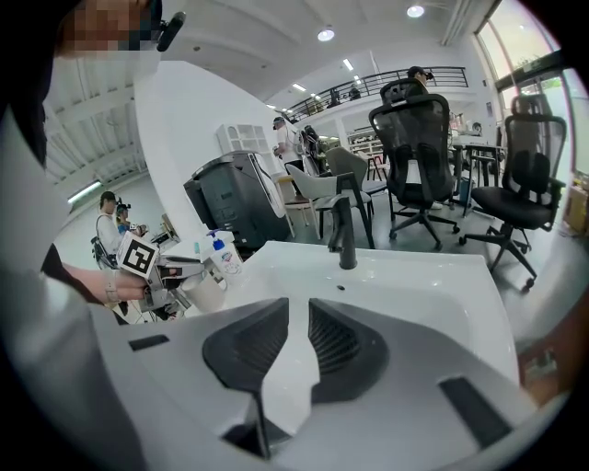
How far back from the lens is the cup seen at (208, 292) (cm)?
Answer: about 30.3 cm
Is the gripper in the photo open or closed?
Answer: The gripper is open, with a gap between its two dark ribbed fingers.
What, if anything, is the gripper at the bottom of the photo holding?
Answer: It isn't holding anything.
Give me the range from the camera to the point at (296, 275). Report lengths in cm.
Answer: about 37.0 cm
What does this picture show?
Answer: A wide-angle view from a gripper over a white sink with a dark faucet, in a bright, high-ceilinged room with office chairs and several people.
